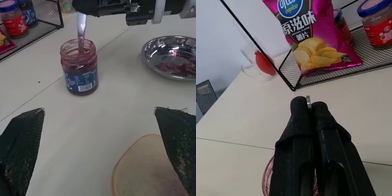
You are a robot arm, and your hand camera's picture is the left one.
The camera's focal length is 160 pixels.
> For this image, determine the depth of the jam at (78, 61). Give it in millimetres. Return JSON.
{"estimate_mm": 229}
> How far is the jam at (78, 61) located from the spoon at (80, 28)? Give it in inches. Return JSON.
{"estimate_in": 2.1}
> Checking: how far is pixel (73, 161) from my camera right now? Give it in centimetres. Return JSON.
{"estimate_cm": 20.4}
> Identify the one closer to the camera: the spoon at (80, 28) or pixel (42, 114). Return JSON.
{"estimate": "pixel (42, 114)"}
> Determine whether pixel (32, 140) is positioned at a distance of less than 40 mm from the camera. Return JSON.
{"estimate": false}
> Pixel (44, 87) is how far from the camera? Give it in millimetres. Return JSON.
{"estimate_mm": 296}
